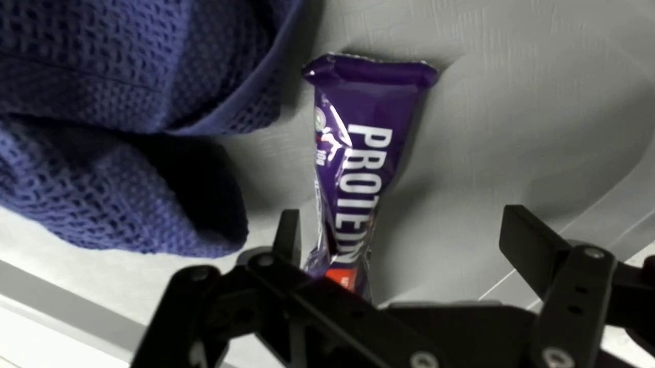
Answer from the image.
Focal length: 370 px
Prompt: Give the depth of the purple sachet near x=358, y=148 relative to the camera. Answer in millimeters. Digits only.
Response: 141

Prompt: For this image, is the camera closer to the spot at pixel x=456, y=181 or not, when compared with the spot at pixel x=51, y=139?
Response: Nope

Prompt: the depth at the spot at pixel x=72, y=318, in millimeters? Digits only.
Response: 228

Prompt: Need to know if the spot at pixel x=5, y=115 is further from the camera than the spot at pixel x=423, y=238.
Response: Nope

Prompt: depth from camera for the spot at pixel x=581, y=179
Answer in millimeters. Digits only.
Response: 161

